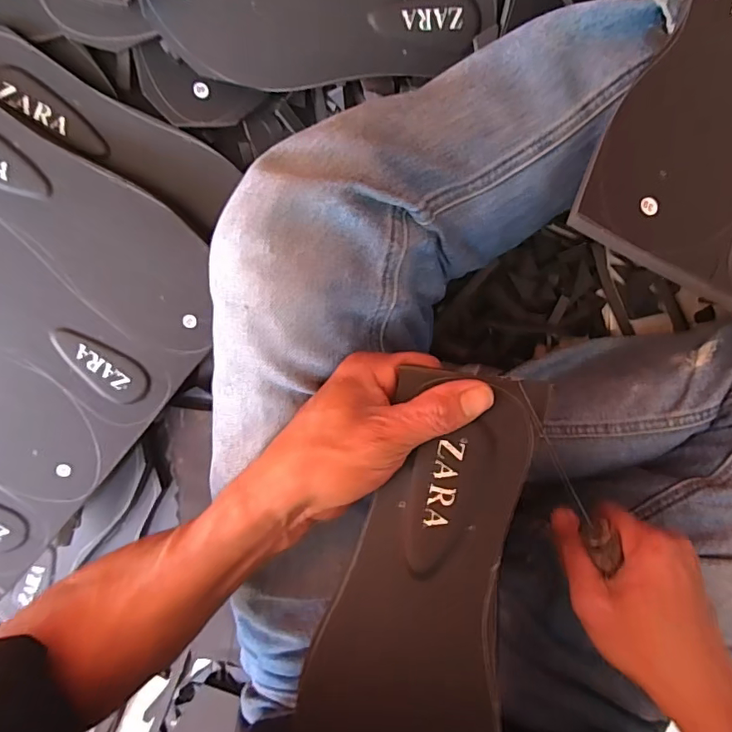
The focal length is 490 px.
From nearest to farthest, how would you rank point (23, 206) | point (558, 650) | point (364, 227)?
1. point (364, 227)
2. point (558, 650)
3. point (23, 206)

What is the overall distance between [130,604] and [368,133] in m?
0.273

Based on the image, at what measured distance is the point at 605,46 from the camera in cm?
30.7

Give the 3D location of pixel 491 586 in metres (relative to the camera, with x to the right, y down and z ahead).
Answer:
(0.062, 0.107, 0.237)

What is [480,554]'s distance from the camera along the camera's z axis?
0.240 metres

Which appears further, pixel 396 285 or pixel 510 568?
pixel 510 568

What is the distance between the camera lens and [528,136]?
286mm

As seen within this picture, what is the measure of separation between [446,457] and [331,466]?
0.057 meters

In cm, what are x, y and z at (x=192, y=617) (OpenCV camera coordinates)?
(-9.0, 13.4, 27.9)

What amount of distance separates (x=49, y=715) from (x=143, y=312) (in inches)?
10.48

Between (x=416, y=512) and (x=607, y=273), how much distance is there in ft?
0.963

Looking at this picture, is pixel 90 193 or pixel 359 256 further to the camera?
pixel 90 193

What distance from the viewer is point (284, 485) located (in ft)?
0.784

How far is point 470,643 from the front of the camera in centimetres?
23.7

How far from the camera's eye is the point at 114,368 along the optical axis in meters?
0.432

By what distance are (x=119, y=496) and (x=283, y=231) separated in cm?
35.7

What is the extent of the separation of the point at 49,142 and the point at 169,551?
308mm

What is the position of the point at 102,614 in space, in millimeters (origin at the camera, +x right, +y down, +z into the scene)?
(-131, 125, 270)

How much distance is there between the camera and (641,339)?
38.9 cm

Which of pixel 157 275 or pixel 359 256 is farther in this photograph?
pixel 157 275

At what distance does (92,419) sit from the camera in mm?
440

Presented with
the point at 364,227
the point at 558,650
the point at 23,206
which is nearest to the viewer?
the point at 364,227

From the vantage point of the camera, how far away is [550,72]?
295mm
